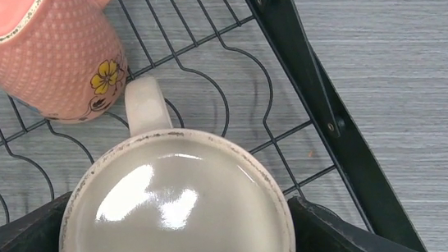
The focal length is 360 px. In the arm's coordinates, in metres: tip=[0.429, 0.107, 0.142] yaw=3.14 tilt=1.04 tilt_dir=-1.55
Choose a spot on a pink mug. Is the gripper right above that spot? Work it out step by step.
Pink mug: pixel (30, 25)
Spot straight below the gripper: (182, 204)
Error right in the picture ~ -0.068 m
Error up in the picture ~ 0.080 m
Picture right, in the arm's axes = (cos(yaw), sin(yaw)) = (cos(3.14), sin(3.14)) = (-1.000, 0.002)
Picture up, in the arm's axes = (-sin(yaw), cos(yaw)) = (-0.002, -1.000)
Move = error right * picture right + error up * picture up = -0.068 * (-1.000, 0.002) + 0.080 * (-0.002, -1.000) = (0.068, -0.080) m
Target = tip + move = (0.429, 0.107) + (0.068, -0.080) = (0.497, 0.027) m
Length of the move = sqrt(0.068**2 + (-0.080)**2) = 0.105 m
Lined up (within 0.02 m)? 0.105 >= 0.02, so no
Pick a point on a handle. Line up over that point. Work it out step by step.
Handle: pixel (148, 119)
Spot straight below the gripper: (182, 204)
Error right in the picture ~ -0.011 m
Error up in the picture ~ 0.032 m
Picture right, in the arm's axes = (cos(yaw), sin(yaw)) = (cos(3.14), sin(3.14)) = (-1.000, 0.002)
Picture up, in the arm's axes = (-sin(yaw), cos(yaw)) = (-0.002, -1.000)
Move = error right * picture right + error up * picture up = -0.011 * (-1.000, 0.002) + 0.032 * (-0.002, -1.000) = (0.011, -0.032) m
Target = tip + move = (0.429, 0.107) + (0.011, -0.032) = (0.440, 0.075) m
Length of the move = sqrt(0.011**2 + (-0.032)**2) = 0.034 m
Lined up before the move (within 0.02 m)? 0.034 >= 0.02, so no
